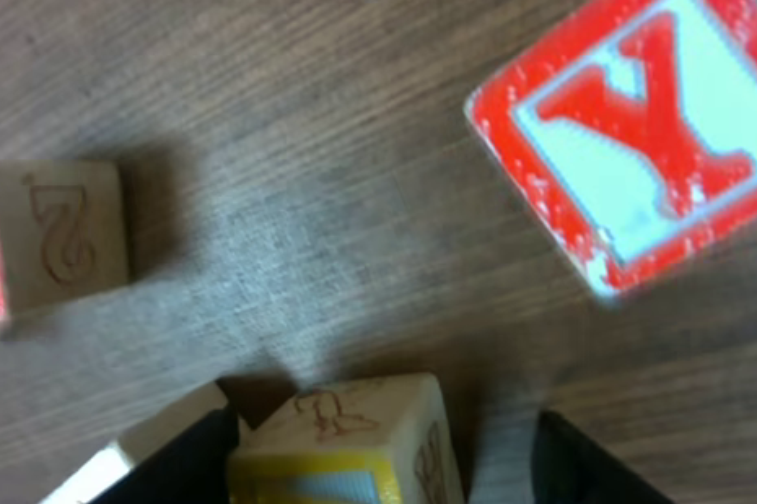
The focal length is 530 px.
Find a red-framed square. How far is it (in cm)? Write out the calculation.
Location: (754, 33)
Endpoints: (581, 9), (736, 226)
Apparent size = √((736 − 581)² + (226 − 9)²) = 267 px
True size ≈ 2.9 cm
Distance from the camera = focal length × true size / apparent size = 530 × 2.9 / 267 = 5.8 cm
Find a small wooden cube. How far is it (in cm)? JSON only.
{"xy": [5, 228], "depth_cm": 9.6}
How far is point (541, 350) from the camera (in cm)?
9.6
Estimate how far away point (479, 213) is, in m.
0.097
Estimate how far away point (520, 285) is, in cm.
9.6
